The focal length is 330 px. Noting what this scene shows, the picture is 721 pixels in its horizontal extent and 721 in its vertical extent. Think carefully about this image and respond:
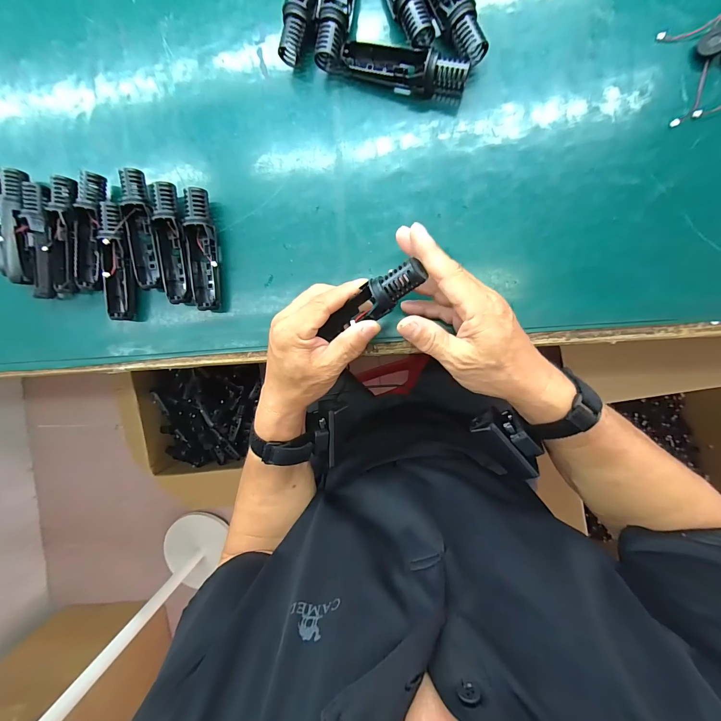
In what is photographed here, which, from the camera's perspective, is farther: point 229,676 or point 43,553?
point 43,553

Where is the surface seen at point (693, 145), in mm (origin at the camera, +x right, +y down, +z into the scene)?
(298, -193, 293)

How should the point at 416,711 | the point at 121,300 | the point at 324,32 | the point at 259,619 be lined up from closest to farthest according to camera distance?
1. the point at 416,711
2. the point at 259,619
3. the point at 324,32
4. the point at 121,300

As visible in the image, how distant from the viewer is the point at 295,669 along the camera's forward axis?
0.622ft

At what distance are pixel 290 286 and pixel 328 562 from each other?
0.265 metres

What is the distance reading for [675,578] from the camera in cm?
23.2

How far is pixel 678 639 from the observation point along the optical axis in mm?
187

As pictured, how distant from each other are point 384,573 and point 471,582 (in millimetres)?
61

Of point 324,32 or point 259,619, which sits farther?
point 324,32

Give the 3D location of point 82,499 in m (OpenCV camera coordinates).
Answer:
(-1.214, 0.606, 1.429)

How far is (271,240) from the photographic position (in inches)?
13.91

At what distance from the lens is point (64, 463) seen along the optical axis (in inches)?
53.43

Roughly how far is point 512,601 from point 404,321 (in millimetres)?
200

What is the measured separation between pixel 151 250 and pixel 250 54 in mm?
231

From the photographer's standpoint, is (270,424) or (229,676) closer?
(229,676)

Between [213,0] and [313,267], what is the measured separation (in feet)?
0.975

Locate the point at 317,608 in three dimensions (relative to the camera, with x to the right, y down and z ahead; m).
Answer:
(-0.029, 0.169, 0.223)

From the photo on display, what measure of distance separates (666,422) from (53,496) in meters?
2.175

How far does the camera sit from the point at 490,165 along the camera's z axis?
1.040 feet

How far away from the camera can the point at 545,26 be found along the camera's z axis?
0.305m

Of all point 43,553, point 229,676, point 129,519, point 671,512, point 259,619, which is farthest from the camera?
point 129,519

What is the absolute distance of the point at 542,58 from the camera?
0.308 meters

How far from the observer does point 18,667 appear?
1119 millimetres
